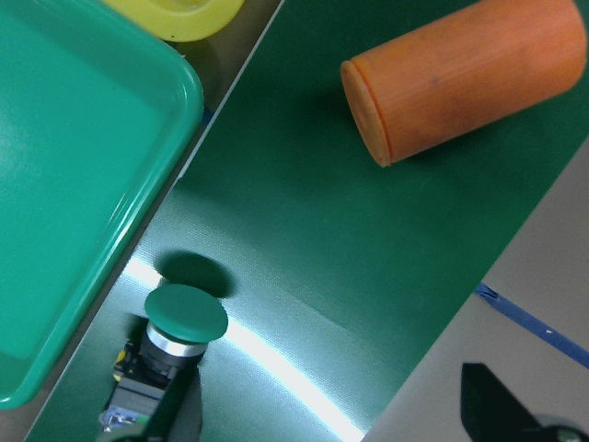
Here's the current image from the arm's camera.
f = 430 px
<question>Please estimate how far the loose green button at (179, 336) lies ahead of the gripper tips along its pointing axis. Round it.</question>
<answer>Approximately 3 cm</answer>
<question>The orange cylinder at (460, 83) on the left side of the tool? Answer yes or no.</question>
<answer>No</answer>
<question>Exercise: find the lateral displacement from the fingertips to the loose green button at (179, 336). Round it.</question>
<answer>Left: 6 cm</answer>
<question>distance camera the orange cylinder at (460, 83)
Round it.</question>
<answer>Approximately 15 cm</answer>
